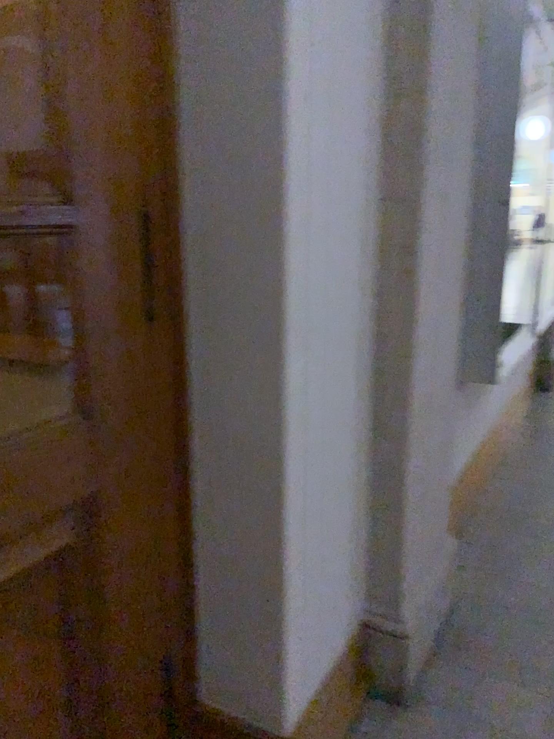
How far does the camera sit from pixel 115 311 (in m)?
1.16

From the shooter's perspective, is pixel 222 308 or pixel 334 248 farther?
pixel 334 248

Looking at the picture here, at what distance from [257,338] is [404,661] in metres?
1.27

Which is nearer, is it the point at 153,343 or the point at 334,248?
the point at 153,343

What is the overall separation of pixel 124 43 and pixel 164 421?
73 centimetres

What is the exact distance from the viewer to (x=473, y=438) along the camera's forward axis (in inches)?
148

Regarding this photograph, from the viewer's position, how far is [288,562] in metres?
1.46

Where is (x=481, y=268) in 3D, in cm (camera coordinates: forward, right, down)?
(260, 87, -39)

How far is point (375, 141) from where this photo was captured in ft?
4.94

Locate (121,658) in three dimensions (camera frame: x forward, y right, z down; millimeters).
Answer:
(1329, -335, 643)

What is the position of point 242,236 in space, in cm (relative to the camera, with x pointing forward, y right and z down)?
(122, -7, -25)

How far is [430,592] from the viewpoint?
2.29 metres

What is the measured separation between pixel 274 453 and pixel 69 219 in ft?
2.04

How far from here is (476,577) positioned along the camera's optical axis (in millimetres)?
2445

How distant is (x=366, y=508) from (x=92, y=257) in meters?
1.10

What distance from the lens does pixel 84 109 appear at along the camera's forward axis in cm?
107

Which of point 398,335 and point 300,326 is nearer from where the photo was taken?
point 300,326

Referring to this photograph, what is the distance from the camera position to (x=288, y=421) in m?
1.37

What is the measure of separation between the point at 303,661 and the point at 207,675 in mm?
248

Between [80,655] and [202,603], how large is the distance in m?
0.33

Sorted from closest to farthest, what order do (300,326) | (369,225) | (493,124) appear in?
1. (300,326)
2. (369,225)
3. (493,124)

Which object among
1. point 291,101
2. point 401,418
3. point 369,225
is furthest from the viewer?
point 401,418

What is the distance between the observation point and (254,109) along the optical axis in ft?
3.80
